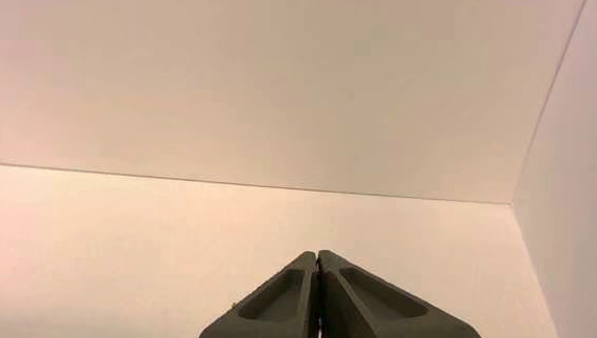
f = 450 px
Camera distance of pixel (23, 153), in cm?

75.0

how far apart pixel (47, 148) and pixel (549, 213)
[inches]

30.1

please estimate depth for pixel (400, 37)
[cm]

56.9

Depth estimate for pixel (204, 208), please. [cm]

67.7

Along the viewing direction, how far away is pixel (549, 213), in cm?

57.0

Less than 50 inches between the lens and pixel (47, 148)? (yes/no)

yes

